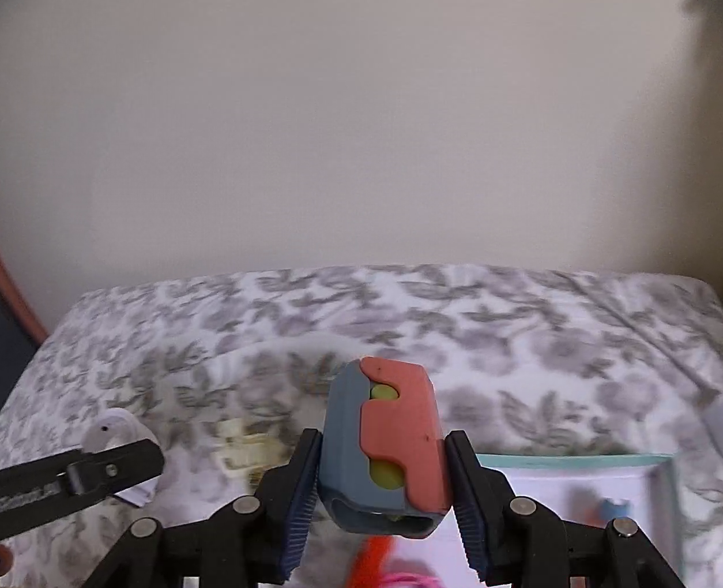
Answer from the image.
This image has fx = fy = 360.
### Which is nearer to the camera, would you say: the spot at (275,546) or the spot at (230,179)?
spot at (275,546)

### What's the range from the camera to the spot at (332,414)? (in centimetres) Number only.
11.7

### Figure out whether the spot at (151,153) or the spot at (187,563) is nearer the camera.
spot at (187,563)

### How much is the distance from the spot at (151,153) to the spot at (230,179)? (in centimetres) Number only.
16.5

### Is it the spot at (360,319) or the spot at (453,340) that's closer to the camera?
spot at (453,340)

